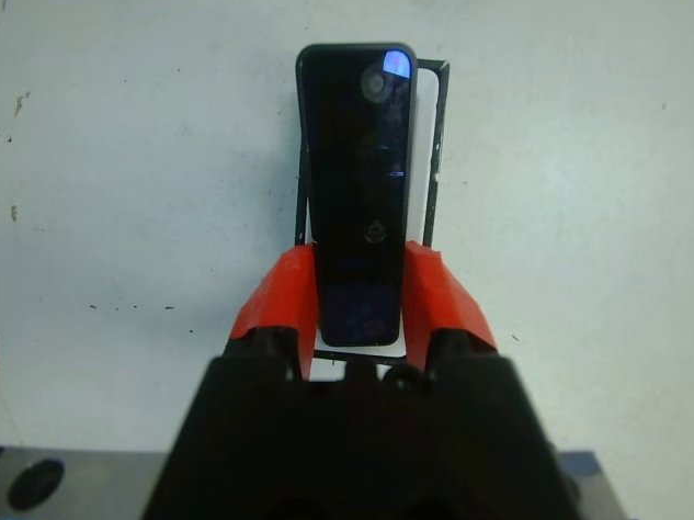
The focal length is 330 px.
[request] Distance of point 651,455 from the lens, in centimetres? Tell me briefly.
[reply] Somewhere near 12.8 cm.
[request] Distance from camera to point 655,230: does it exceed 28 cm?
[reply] no
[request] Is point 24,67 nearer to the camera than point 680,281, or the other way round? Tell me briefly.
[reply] Closer: point 680,281
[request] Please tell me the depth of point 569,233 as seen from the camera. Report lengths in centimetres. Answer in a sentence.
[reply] It's roughly 12.8 cm from the lens.
